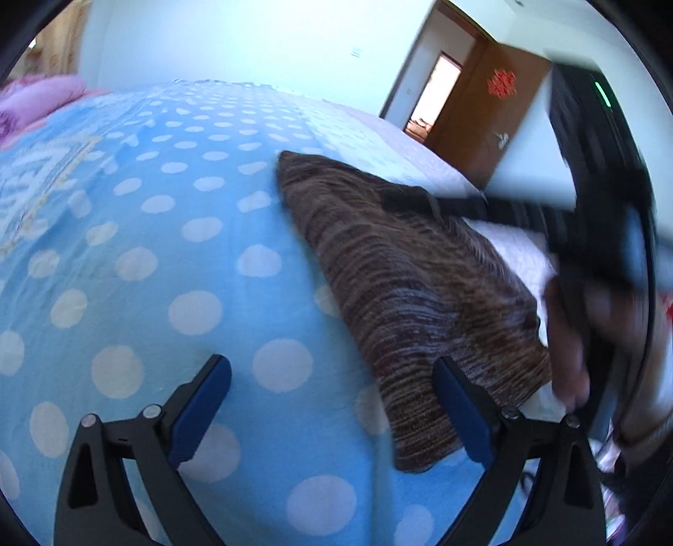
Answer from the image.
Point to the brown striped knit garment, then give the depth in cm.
(403,289), 13.9cm
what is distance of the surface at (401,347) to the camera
About 12.2cm.
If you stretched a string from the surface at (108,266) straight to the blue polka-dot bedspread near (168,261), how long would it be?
About 4.5cm.
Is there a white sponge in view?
Nope.
